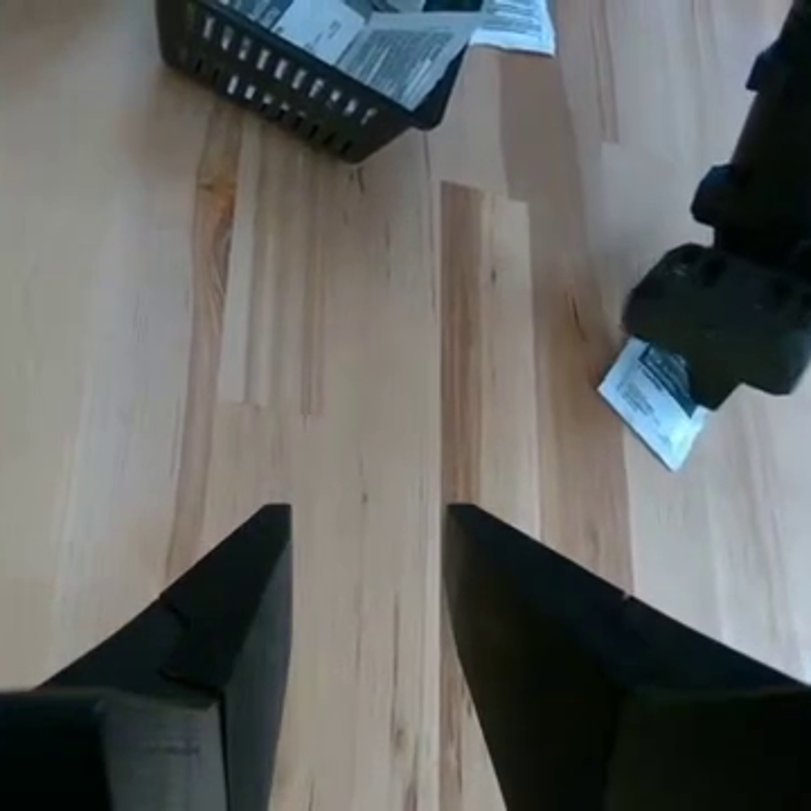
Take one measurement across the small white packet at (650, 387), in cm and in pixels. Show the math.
Real size ≈ 5.0 cm
Edges: (621, 355), (695, 436)
Size in the image = √((695 - 621)² + (436 - 355)²) = 110 px
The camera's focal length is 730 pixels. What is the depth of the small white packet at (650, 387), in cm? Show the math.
Depth = focal length × real size / size in the image = 730 × 5.0 / 110 = 33.2 cm
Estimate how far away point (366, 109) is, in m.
0.256
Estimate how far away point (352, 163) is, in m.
0.295
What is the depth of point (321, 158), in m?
0.297
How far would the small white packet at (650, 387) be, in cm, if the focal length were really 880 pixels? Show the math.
Depth = focal length × real size / size in the image = 880 × 5.0 / 110 = 40.0 cm
